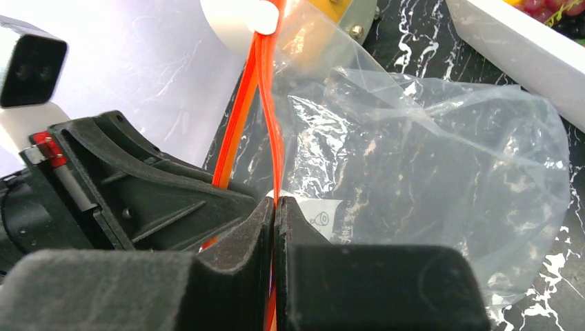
How much distance separates the camera from the spot at (170, 216)? About 191 millimeters.
What's the distance between the spot at (22, 86) and the spot at (36, 194)? About 60 millimeters.
Distance of the spot at (36, 194) from the lens? About 161 millimeters.
For this photo, is the spot at (533, 281) or the spot at (265, 129) closer to the camera? The spot at (533, 281).
How far is the spot at (127, 68) from the spot at (73, 110)? About 122 millimeters.
Camera-wise, the spot at (22, 86) or the spot at (73, 110), which is closer? The spot at (22, 86).
The spot at (127, 68) — depth? About 556 millimeters.
